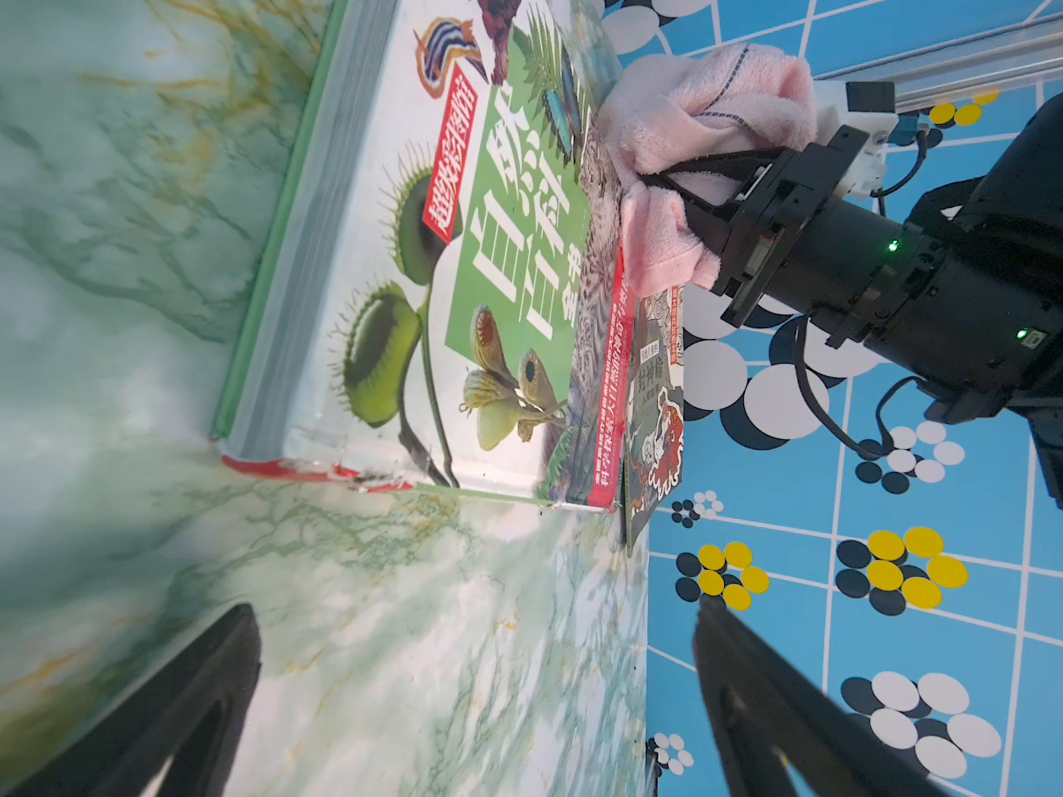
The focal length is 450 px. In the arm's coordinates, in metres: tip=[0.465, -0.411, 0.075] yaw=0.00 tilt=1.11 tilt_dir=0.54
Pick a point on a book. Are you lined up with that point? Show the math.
Book: pixel (485, 289)
Going straight down, the gripper lands at: (313, 577)
Gap right in the image: about 0.038 m
Gap up in the image: about 0.075 m
Image right, in the arm's axes = (cos(yaw), sin(yaw)) = (cos(0.00), sin(0.00)) = (1.000, 0.000)
Image up, in the arm's axes = (-sin(yaw), cos(yaw)) = (0.000, 1.000)
Move = gap right * image right + gap up * image up = 0.038 * (1.000, 0.000) + 0.075 * (0.000, 1.000) = (0.038, 0.075) m
Target = tip + move = (0.465, -0.411) + (0.038, 0.075) = (0.503, -0.336) m
Length of the move = sqrt(0.038^2 + 0.075^2) = 0.084 m
Lined up (within 0.02 m)? 0.084 >= 0.02, so no
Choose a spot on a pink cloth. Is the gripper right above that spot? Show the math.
Pink cloth: pixel (698, 111)
Going straight down, the gripper lands at: (313, 577)
Gap right in the image: about 0.207 m
Gap up in the image: about 0.193 m
Image right, in the arm's axes = (cos(yaw), sin(yaw)) = (cos(0.00), sin(0.00)) = (1.000, 0.000)
Image up, in the arm's axes = (-sin(yaw), cos(yaw)) = (0.000, 1.000)
Move = gap right * image right + gap up * image up = 0.207 * (1.000, 0.000) + 0.193 * (0.000, 1.000) = (0.207, 0.193) m
Target = tip + move = (0.465, -0.411) + (0.207, 0.193) = (0.672, -0.218) m
Length of the move = sqrt(0.207^2 + 0.193^2) = 0.283 m
Lined up (within 0.02 m)? 0.283 >= 0.02, so no
